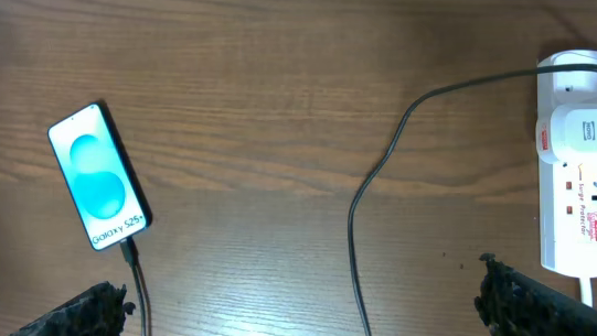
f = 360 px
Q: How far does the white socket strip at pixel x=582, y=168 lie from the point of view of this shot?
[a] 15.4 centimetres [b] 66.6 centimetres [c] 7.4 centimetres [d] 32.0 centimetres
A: d
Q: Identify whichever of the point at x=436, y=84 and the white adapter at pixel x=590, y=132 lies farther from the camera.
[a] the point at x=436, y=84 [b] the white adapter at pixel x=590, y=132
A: a
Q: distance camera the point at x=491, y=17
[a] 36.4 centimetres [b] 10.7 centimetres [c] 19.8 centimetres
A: a
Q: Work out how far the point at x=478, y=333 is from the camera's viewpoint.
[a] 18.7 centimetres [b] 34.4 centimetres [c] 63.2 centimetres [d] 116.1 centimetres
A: b
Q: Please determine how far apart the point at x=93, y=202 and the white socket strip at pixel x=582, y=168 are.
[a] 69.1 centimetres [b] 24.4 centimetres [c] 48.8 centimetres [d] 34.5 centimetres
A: c
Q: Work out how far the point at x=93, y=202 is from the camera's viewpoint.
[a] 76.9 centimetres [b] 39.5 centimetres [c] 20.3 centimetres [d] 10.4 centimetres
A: b
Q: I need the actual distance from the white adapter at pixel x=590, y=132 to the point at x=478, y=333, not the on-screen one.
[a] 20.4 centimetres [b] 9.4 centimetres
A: a
